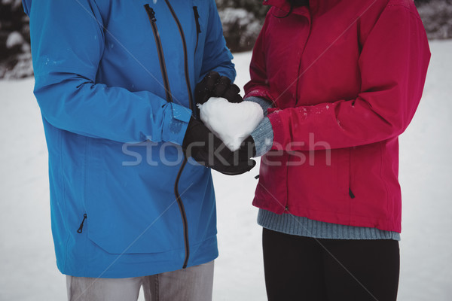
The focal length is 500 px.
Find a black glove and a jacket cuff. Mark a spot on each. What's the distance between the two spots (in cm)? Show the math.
Black glove: at (215, 150), depth: about 124.8 cm
Jacket cuff: at (175, 123), depth: about 120.6 cm
Gap across the image: about 11.3 cm
Depth gap = 124.8 - 120.6 = 4.2 cm
Distance = sqrt(gap across the image^2 + depth gap^2) = sqrt(11.3^2 + 4.2^2) = 12.1 cm
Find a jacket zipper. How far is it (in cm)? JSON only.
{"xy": [169, 98], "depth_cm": 127.5}
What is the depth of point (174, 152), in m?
1.290
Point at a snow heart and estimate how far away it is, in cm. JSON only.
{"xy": [230, 120], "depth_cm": 129.5}
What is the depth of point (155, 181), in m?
1.268
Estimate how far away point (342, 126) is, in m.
1.220
